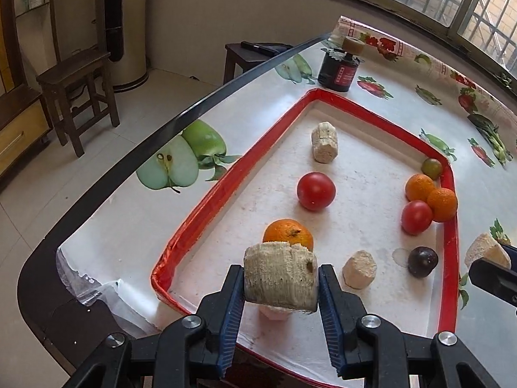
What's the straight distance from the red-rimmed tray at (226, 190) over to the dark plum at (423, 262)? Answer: Around 6.7 in.
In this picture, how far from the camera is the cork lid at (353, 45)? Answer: Around 13.1 in.
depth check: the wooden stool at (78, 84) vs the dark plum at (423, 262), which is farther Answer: The wooden stool.
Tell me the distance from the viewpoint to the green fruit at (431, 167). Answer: Around 11.4 in.
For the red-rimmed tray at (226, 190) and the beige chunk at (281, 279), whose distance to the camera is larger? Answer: The red-rimmed tray.
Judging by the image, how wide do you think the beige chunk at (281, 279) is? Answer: Around 1.2 in.
